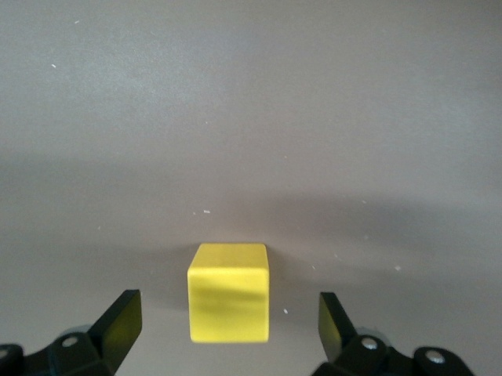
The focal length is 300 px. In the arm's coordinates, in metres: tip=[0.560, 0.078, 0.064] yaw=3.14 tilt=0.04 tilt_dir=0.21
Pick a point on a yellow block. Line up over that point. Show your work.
Yellow block: at (228, 301)
Going straight down, the gripper lands at: (236, 281)
Offset right in the image ~ -0.005 m
Offset up in the image ~ -0.012 m
Image right, in the arm's axes = (cos(yaw), sin(yaw)) = (cos(3.14), sin(3.14)) = (-1.000, 0.002)
Image up, in the arm's axes = (-sin(yaw), cos(yaw)) = (-0.002, -1.000)
Move = offset right * image right + offset up * image up = -0.005 * (-1.000, 0.002) + (-0.012) * (-0.002, -1.000) = (0.005, 0.012) m
Target = tip + move = (0.560, 0.078) + (0.005, 0.012) = (0.565, 0.090) m
Length of the move = sqrt(0.005**2 + 0.012**2) = 0.013 m
Lined up to begin with (within 0.02 m)? 0.013 < 0.02, so yes
